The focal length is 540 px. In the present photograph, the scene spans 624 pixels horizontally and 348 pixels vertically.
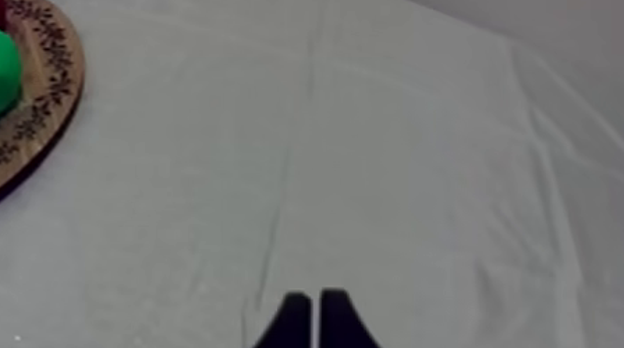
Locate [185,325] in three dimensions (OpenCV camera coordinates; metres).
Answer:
(-0.067, 0.080, 0.274)

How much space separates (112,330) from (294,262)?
114mm

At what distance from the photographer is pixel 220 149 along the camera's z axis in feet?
1.216

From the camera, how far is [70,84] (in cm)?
36.5

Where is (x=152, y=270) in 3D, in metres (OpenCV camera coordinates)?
(-0.090, 0.054, 0.292)

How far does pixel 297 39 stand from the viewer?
494mm

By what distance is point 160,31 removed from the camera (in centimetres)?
45.6

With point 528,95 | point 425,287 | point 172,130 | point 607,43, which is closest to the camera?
point 425,287

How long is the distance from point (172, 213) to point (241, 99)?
0.411 ft

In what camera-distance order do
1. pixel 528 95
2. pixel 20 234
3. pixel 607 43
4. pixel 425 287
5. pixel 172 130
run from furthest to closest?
1. pixel 607 43
2. pixel 528 95
3. pixel 172 130
4. pixel 425 287
5. pixel 20 234

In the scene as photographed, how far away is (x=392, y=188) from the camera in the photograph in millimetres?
383

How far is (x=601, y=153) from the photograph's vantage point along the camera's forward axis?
1.610 ft

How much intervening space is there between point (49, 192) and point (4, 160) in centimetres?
3.7

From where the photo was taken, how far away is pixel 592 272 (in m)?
0.369

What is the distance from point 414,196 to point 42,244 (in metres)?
0.250

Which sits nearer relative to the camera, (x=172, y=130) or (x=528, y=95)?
(x=172, y=130)

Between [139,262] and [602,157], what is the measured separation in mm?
438

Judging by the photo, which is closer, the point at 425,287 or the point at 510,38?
the point at 425,287

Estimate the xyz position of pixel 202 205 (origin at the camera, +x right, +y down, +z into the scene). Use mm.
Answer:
(-68, 19, 333)

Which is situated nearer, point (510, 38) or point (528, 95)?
point (528, 95)

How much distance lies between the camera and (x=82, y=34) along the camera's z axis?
0.427 m

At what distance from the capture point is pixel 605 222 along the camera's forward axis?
0.416 metres

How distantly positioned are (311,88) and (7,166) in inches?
9.71
